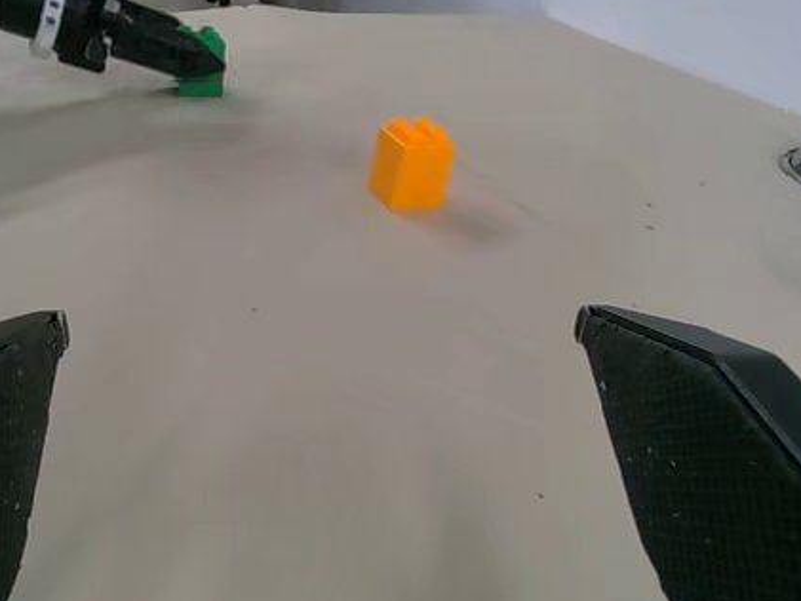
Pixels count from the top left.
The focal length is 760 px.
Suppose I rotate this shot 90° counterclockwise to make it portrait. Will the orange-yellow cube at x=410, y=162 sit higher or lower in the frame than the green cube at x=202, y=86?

Higher.

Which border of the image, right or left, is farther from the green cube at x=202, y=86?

Right.

